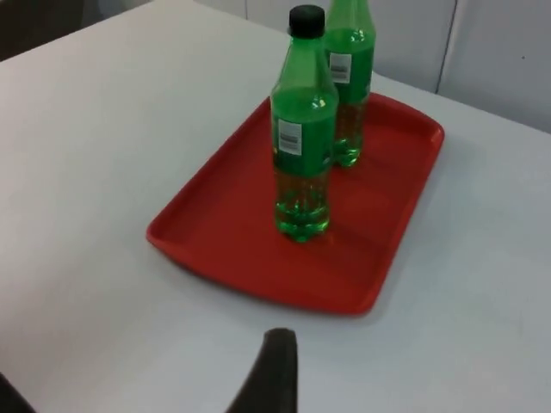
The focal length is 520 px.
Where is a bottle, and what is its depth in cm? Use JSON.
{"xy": [305, 96], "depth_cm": 45.9}
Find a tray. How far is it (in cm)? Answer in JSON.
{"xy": [217, 230], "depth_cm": 58.2}
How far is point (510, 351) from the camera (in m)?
0.465
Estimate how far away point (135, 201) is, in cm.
62.2
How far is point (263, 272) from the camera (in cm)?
53.5
